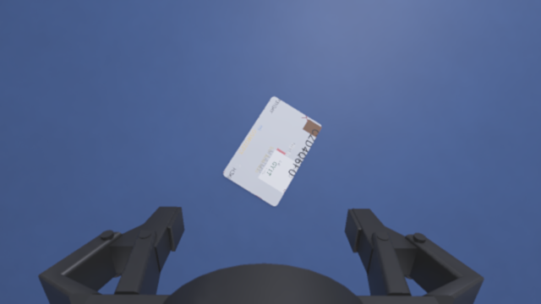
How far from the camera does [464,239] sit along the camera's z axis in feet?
0.788

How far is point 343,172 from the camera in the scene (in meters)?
0.238

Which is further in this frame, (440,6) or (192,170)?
(440,6)

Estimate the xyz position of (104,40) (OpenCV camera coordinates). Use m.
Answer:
(-0.148, -0.099, 0.234)

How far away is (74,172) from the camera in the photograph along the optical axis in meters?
0.212

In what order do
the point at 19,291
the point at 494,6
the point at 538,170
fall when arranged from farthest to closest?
the point at 494,6
the point at 538,170
the point at 19,291

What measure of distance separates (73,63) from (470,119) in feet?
1.234

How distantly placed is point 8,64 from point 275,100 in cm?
22.7

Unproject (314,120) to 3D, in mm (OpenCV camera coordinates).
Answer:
(41, -30, 244)

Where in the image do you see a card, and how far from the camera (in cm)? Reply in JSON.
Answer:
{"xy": [272, 151], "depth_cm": 23.3}

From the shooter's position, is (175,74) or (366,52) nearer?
(175,74)

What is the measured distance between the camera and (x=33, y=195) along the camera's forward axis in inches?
8.07

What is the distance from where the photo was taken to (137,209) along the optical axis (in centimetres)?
21.2

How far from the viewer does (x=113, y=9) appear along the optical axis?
0.791 feet

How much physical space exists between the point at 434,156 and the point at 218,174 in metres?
0.205

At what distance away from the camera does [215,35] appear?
24.8cm

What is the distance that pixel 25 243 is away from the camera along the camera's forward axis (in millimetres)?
198

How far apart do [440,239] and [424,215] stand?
0.081 feet
